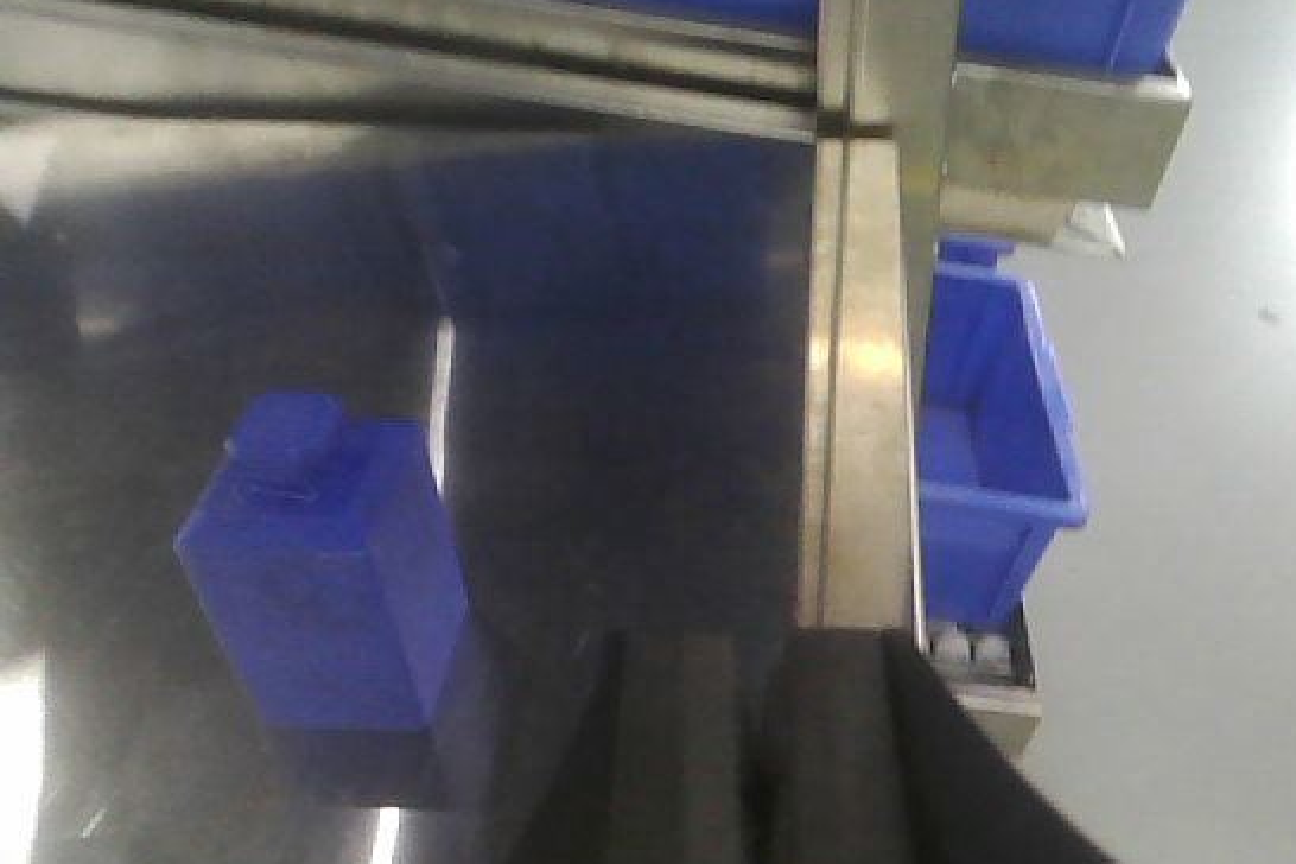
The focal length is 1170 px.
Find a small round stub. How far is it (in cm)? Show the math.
Pixel: (281, 442)
Edge pixels: (256, 483), (311, 394)
Size in the image = sqrt((311 - 256)^2 + (483 - 394)^2) = 105 px
Actual size: about 2.3 cm
Depth = focal length * actual size / size in the image = 1170 * 2.3 / 105 = 25.6 cm
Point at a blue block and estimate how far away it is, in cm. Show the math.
Pixel: (314, 549)
Edge pixels: (181, 561), (456, 561)
Size in the image = 456 - 181 = 275 px
Actual size: about 6.6 cm
Depth = focal length * actual size / size in the image = 1170 * 6.6 / 275 = 28.1 cm
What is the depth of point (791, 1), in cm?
60.7
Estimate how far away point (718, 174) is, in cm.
53.9
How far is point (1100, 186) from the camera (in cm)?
62.9
